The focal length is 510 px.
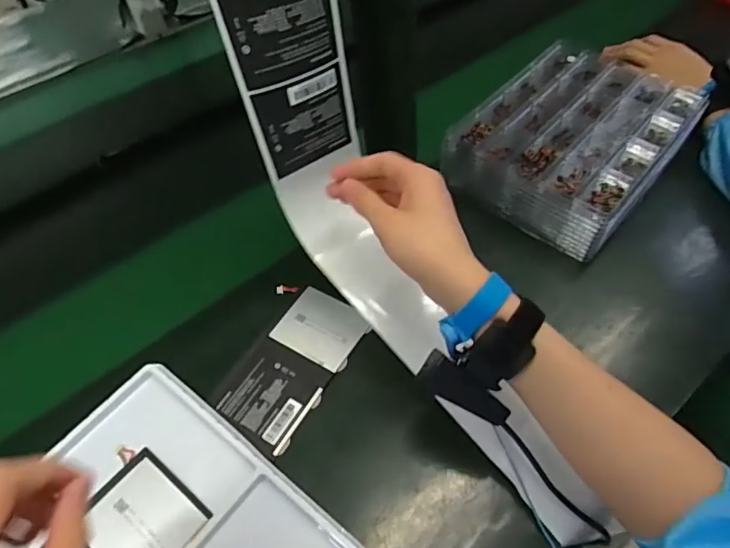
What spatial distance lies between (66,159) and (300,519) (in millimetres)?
817

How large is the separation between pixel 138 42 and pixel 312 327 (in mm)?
763

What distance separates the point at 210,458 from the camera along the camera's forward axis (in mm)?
448

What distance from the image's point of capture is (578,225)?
20.91 inches

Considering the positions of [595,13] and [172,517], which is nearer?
[172,517]

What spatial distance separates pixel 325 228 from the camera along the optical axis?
19.37 inches

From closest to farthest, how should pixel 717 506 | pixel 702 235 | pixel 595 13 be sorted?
pixel 717 506
pixel 702 235
pixel 595 13

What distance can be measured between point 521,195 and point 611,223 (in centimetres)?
9.8

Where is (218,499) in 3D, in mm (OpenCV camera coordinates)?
(-122, 188, 426)

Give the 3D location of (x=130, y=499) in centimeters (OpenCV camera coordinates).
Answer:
(-19.6, 18.9, 43.0)

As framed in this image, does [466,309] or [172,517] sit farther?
[172,517]

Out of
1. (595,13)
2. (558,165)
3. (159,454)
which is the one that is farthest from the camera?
(595,13)

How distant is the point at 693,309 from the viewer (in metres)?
0.631

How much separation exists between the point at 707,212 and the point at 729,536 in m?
0.445

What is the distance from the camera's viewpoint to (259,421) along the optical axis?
0.469 meters

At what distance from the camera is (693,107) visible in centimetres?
59.7

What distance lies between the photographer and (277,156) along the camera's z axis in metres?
0.430

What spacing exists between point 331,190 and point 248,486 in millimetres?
258

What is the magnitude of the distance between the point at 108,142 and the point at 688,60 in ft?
3.164

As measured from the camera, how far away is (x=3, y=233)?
2.316ft

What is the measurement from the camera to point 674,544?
31.1cm

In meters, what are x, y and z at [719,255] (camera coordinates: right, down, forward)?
(0.419, -0.022, 0.592)

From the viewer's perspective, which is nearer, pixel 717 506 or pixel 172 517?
pixel 717 506
